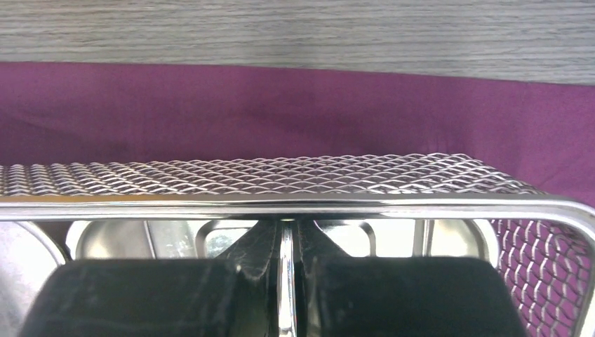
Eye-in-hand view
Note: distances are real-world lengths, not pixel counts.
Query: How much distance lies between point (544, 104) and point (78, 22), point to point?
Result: The distance is about 21.2 centimetres.
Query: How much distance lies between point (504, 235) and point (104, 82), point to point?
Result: The distance is about 19.4 centimetres.
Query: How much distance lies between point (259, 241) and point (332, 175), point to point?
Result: The distance is about 3.7 centimetres.
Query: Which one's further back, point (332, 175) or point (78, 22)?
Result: Point (78, 22) is more distant.
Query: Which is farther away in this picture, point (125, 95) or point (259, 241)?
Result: Point (125, 95) is farther.
